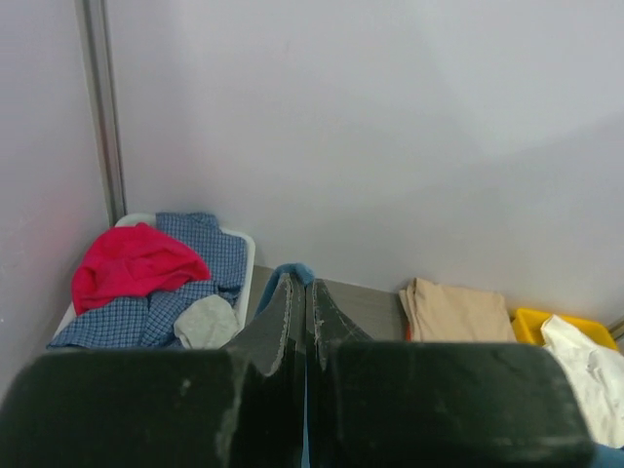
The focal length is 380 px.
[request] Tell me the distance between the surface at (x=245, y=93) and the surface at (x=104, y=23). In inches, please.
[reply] 8.3 inches
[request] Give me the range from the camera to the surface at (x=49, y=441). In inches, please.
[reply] 1.1 inches
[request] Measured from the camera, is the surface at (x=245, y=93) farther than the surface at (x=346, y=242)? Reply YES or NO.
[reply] NO
